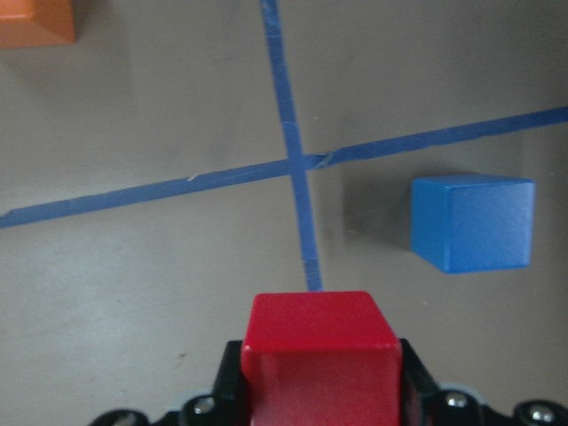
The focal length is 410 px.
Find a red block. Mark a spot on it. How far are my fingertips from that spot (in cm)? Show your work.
Where the fingertips would meet: pixel (316, 361), depth: about 16.0 cm
Red block: pixel (322, 358), depth: about 12.8 cm
Ahead = object depth - fingertip depth = 12.8 - 16.0 = -3.2 cm
Right of the fingertips: about 0.0 cm
Down from the fingertips: about -1.2 cm
Distance = sqrt(ahead^2 + right^2 + down^2) = sqrt((-3.2)^2 + 0.0^2 + (-1.2)^2) = 3.4 cm
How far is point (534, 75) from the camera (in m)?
0.261
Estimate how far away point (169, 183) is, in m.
0.253
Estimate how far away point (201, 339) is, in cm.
27.1
